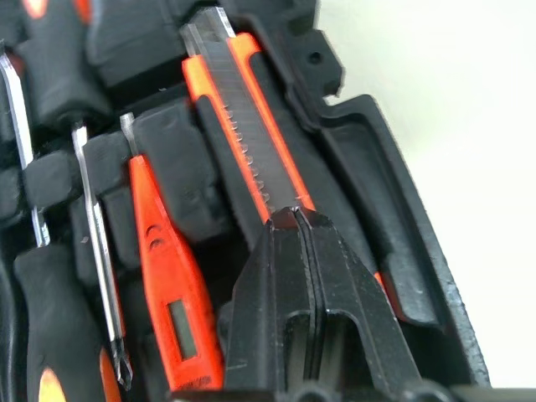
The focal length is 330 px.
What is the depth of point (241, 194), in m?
0.10
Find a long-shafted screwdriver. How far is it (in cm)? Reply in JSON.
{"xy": [68, 96], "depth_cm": 11.7}
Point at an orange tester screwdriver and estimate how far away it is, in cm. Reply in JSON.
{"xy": [173, 282], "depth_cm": 9.9}
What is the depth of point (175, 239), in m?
0.10
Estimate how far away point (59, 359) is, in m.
0.10
